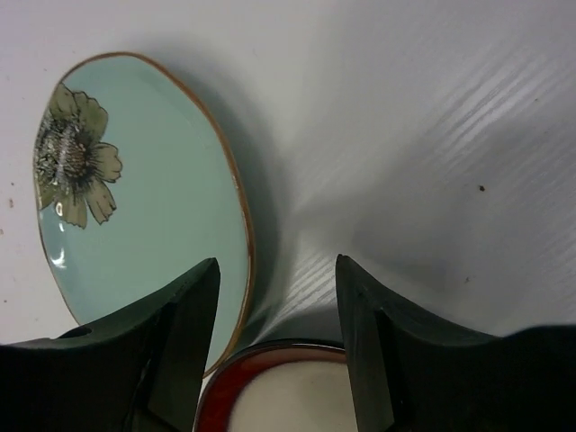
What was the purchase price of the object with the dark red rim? Cannot be determined from the photo.
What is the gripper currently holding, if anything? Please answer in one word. Nothing
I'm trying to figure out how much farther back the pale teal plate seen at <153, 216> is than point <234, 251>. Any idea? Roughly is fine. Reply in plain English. The pale teal plate seen at <153, 216> sits deeper in the scene than point <234, 251>, by 0.04 meters.
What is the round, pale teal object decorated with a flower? A plate.
